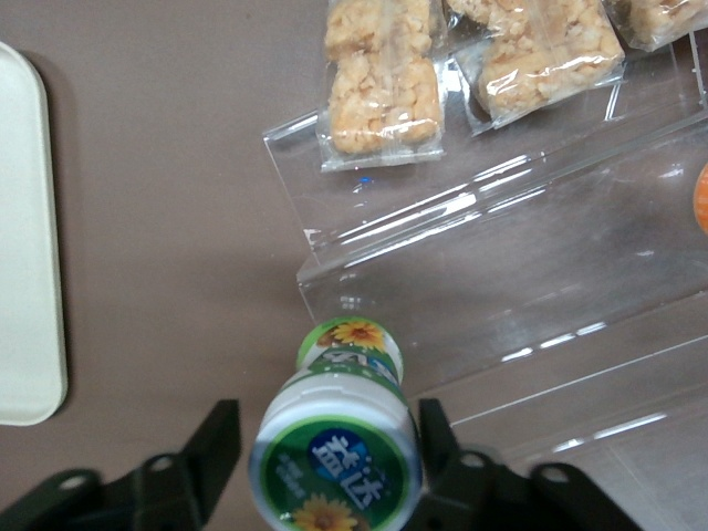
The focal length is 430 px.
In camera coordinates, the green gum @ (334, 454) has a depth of 12.7 centimeters.
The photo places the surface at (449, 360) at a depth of 29.9 centimeters.
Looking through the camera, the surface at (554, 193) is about 27.3 centimeters away.
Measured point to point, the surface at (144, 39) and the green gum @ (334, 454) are 28.0 centimeters apart.
